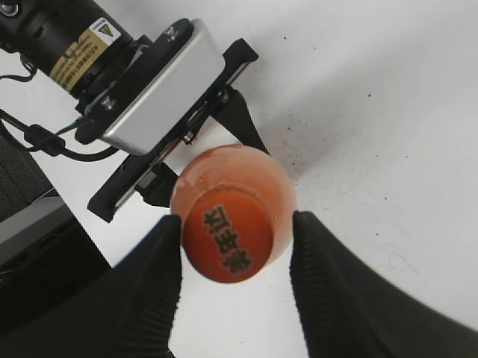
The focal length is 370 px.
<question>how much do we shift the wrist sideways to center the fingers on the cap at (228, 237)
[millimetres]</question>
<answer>3 left</answer>
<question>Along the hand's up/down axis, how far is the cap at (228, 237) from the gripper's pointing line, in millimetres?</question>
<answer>6 up</answer>
